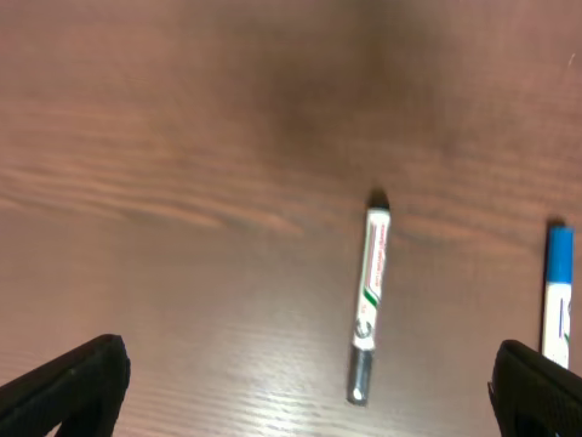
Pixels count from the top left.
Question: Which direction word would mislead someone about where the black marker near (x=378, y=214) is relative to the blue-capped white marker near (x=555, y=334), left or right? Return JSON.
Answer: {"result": "right"}

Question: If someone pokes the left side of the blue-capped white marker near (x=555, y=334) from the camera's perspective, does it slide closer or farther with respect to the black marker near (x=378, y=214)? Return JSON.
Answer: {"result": "farther"}

